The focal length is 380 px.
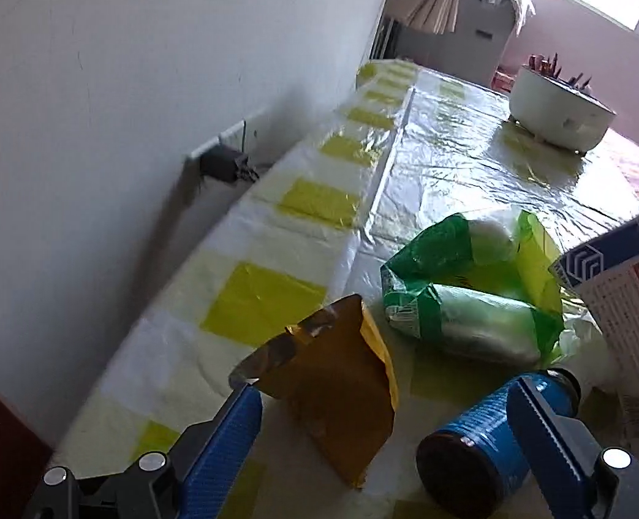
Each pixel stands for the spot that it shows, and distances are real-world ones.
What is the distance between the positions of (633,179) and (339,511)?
0.930 meters

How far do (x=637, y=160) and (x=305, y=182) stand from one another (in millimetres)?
1063

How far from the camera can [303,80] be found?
835 mm

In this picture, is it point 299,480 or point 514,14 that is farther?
point 514,14

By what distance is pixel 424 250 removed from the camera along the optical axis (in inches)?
8.73

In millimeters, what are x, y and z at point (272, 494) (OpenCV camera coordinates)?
(-23, 93, 130)

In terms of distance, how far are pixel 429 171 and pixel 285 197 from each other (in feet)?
0.542

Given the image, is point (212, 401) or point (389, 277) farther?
point (389, 277)

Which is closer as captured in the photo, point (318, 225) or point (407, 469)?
point (407, 469)

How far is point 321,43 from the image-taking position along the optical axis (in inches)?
32.44

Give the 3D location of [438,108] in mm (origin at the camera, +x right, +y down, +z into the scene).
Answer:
(186, -252, 561)

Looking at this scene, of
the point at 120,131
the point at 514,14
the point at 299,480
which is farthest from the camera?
the point at 514,14

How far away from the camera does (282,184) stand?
0.981ft

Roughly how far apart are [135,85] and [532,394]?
17.52 inches

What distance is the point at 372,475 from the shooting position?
0.463 ft

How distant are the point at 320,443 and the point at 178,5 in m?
0.458

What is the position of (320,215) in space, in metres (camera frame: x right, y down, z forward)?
(0.001, -0.032, 0.275)

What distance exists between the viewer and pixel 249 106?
63.8 centimetres

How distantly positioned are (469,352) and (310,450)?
0.094m

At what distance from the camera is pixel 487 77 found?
1.682m

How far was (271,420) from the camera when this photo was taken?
0.511 feet

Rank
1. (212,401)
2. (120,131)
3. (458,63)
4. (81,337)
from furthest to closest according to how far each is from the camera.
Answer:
(458,63) → (81,337) → (120,131) → (212,401)

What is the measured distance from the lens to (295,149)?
1.146 ft
